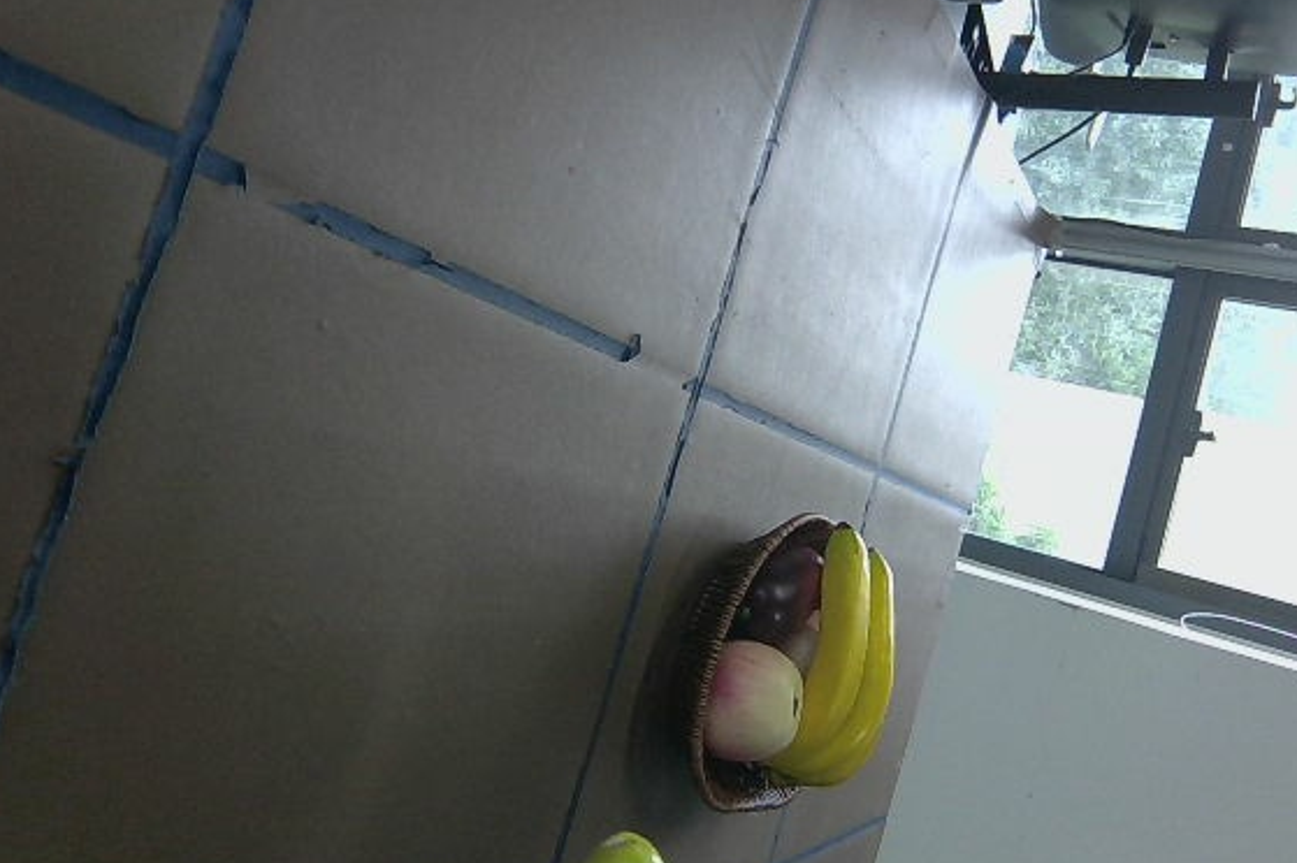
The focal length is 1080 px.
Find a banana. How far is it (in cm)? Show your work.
Pixel: (831, 683)
Opposite edges: (803, 762), (863, 543)
Size in pixels = sqrt((863 - 803)^2 + (762 - 543)^2) = 227 px
Real size: about 16.6 cm
Distance from the camera = focal length * real size / size in pixels = 1080 * 16.6 / 227 = 79.0 cm
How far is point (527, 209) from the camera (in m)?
0.53
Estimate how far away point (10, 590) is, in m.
0.34
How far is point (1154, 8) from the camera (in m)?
1.08
